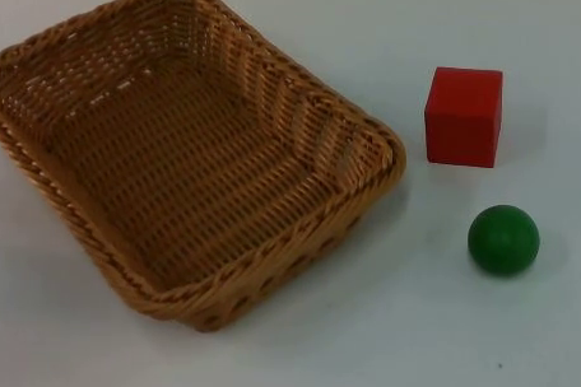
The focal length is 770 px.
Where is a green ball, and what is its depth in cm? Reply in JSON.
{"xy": [503, 239], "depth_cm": 45.5}
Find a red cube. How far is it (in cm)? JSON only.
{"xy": [465, 115], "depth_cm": 50.7}
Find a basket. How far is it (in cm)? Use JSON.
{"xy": [384, 157], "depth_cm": 47.2}
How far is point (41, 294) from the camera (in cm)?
49.6
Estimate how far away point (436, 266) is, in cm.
48.9
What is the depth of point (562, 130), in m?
0.564
